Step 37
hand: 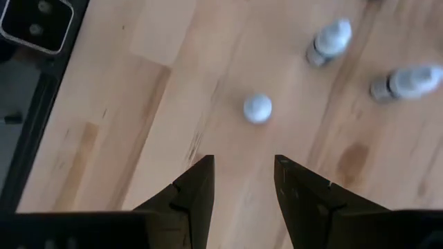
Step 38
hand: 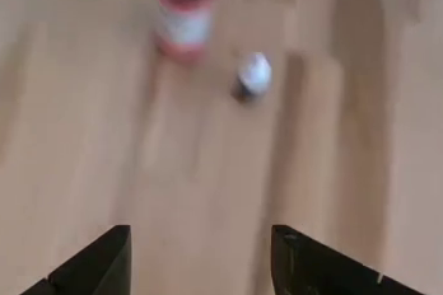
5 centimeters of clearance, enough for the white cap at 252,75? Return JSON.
{"result": true}
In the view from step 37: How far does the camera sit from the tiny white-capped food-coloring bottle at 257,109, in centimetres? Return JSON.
{"result_cm": 13.1}
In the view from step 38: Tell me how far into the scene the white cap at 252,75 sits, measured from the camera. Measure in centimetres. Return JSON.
{"result_cm": 26.3}
